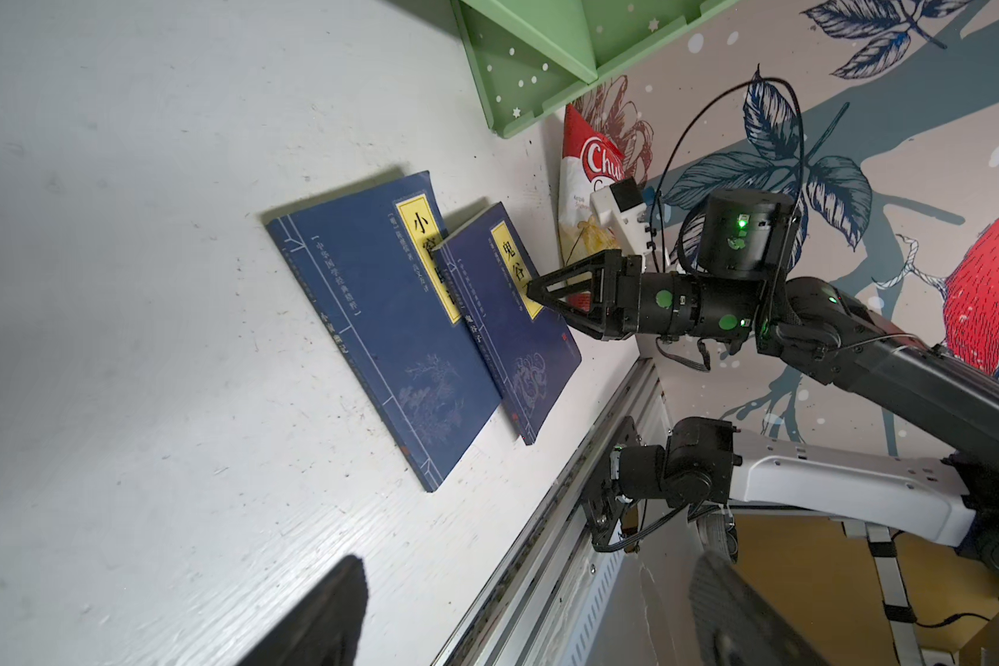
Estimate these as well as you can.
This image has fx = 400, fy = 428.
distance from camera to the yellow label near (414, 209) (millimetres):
298
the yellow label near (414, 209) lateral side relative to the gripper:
left
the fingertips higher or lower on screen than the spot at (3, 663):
higher
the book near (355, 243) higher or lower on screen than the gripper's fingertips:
higher
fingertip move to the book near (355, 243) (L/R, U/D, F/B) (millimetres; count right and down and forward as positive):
[-107, -27, 194]
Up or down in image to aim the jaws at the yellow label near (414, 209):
up
